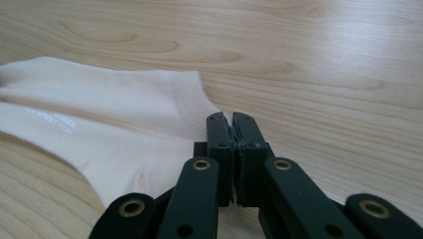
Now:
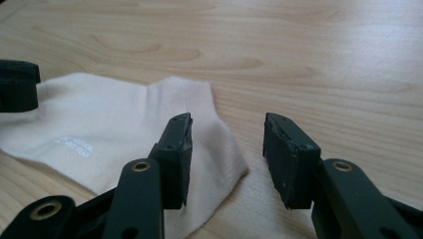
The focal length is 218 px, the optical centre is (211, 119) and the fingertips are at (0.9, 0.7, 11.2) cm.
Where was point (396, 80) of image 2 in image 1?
[370, 77]
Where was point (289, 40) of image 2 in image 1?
[269, 34]
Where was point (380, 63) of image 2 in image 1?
[356, 60]
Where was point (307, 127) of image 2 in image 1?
[285, 124]
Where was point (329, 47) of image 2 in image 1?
[308, 42]
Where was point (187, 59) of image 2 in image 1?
[164, 50]
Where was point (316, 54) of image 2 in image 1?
[296, 49]
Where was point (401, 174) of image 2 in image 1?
[372, 170]
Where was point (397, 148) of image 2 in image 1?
[370, 145]
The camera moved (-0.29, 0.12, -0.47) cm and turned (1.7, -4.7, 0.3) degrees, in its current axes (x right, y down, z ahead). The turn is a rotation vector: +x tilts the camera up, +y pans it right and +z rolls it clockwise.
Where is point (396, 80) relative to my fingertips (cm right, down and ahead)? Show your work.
Same point in image 1: (370, 77)
Lens distortion: small
Without the rotation = (370, 77) rotated by (-1.7, 4.7, -0.3) degrees = (398, 80)
Disparity in x = 398 - 396 = 2 px, too small to triangulate
Depth ~ 12.0 cm
Right of the camera = (x - centre x) * depth / focal length = (396 - 211) * 12.0 / 218 = 10.2 cm
Down from the camera = (y - centre y) * depth / focal length = (80 - 119) * 12.0 / 218 = -2.1 cm
Offset = (right, down, depth) - fingertips = (10.2, -2.1, 12.0) - (0.9, 0.7, 11.2) = (9.3, -2.8, 0.8) cm
Between the fingers? no
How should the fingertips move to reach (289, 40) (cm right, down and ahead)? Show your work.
Same point in image 1: (269, 34)
Lens distortion: small
Without the rotation = (269, 34) rotated by (-1.7, 4.7, -0.3) degrees = (287, 39)
Disparity in x = 287 - 289 = -2 px, too small to triangulate
Depth ~ 15.7 cm
Right of the camera = (x - centre x) * depth / focal length = (289 - 211) * 15.7 / 218 = 5.6 cm
Down from the camera = (y - centre y) * depth / focal length = (40 - 119) * 15.7 / 218 = -5.7 cm
Offset = (right, down, depth) - fingertips = (5.6, -5.7, 15.7) - (0.9, 0.7, 11.2) = (4.7, -6.4, 4.5) cm
Between the fingers? no
